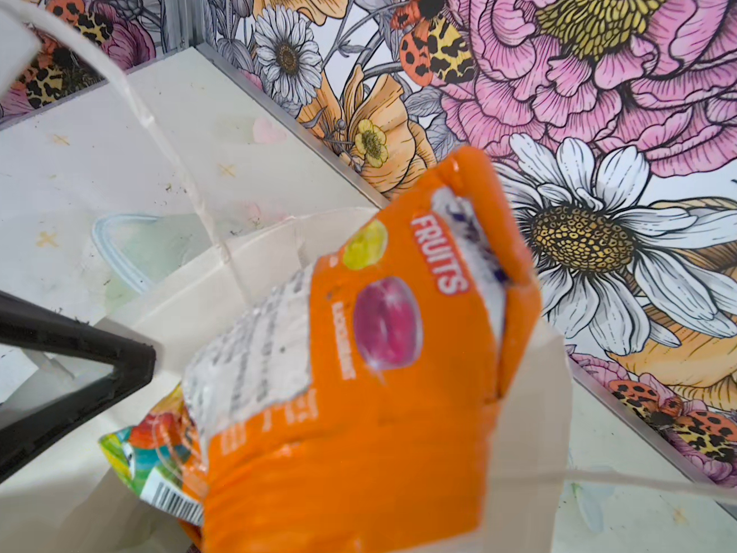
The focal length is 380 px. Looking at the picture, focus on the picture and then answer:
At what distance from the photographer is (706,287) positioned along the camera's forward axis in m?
0.417

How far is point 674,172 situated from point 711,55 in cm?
9.0

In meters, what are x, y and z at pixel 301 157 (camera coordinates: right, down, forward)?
(-0.101, -0.160, 0.549)

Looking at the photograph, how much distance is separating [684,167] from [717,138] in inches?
1.12

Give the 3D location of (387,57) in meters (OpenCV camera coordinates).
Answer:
(0.020, -0.244, 0.466)

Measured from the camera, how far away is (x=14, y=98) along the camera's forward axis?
457 mm

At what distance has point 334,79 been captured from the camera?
1.720 feet

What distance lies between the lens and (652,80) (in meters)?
0.351

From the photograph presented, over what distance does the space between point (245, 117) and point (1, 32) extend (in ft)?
1.635

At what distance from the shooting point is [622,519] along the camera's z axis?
46.0cm

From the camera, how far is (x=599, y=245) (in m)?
0.453

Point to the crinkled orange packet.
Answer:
(362,405)

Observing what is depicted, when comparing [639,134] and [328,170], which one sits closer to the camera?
[639,134]

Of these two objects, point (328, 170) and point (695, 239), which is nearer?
point (695, 239)

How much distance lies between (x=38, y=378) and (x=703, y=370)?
61.4 centimetres

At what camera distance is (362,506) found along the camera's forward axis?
62 mm

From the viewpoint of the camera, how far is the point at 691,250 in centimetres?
40.5

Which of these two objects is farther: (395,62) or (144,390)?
(395,62)
